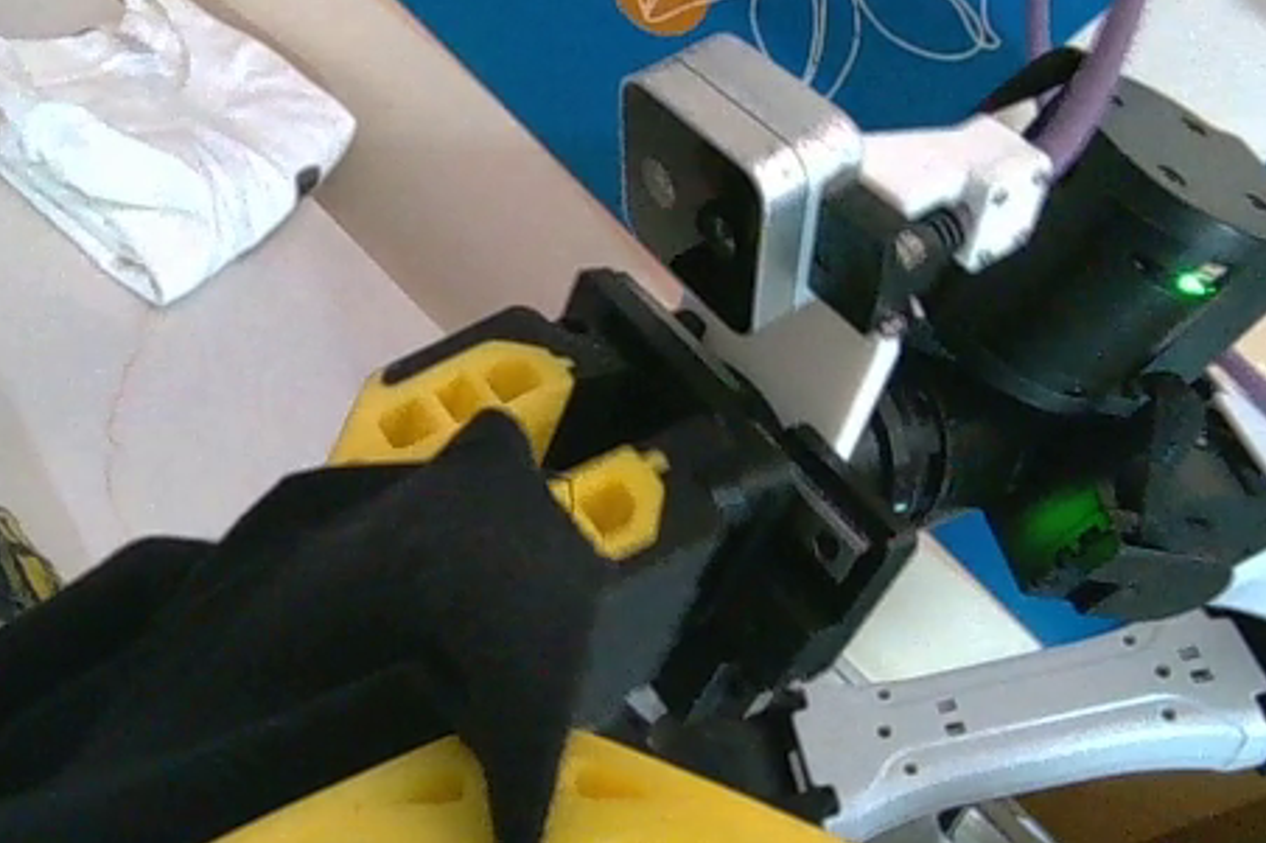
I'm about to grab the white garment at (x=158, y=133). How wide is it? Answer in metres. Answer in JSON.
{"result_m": 0.160}
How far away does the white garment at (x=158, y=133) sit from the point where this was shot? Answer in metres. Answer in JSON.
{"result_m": 0.614}
